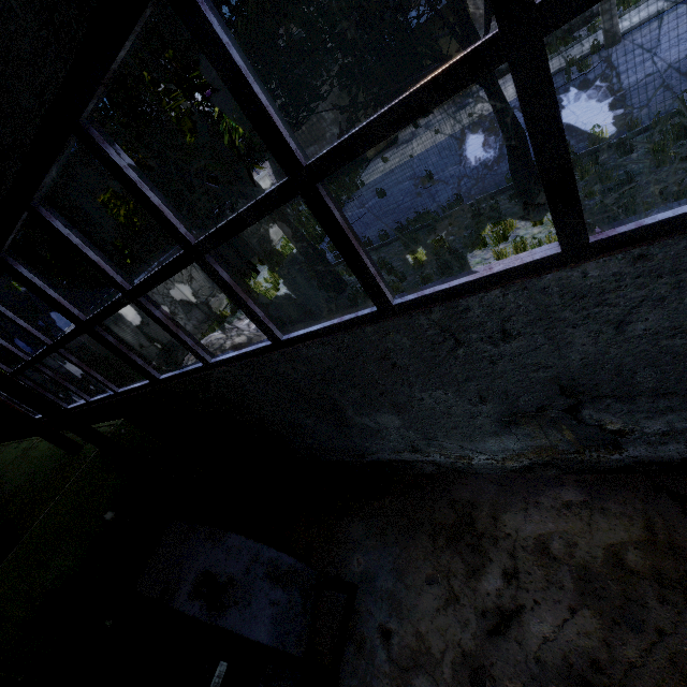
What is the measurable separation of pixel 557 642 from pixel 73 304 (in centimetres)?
620

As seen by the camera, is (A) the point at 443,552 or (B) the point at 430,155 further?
(B) the point at 430,155

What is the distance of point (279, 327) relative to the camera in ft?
11.6

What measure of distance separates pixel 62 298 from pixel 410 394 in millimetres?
4391

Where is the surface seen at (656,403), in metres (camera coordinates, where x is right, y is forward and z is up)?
(2.42, 2.66, -0.46)

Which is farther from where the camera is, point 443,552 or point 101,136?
point 443,552

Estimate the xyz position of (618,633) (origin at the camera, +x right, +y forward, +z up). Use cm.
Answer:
(218, 272, -230)

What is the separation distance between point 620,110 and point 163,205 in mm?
11548

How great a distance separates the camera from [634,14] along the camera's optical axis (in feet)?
44.4

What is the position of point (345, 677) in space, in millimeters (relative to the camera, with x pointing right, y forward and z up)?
(17, 3529, -3436)

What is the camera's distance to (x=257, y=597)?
2.97 meters

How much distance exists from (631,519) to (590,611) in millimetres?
893

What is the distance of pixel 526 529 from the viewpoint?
3.55 metres

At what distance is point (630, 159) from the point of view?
7.12 metres

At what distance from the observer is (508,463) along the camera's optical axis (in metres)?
3.86

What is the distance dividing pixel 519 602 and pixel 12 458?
23.7 feet

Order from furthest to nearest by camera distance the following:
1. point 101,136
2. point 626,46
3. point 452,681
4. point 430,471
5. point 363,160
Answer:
1. point 363,160
2. point 626,46
3. point 430,471
4. point 452,681
5. point 101,136

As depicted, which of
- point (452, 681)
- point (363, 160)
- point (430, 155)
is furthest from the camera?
point (363, 160)

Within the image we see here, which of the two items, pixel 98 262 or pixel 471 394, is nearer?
pixel 471 394

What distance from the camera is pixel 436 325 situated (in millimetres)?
2738

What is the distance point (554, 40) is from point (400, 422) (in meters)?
22.6

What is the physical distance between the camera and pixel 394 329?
2895mm

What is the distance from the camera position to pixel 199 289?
1630cm
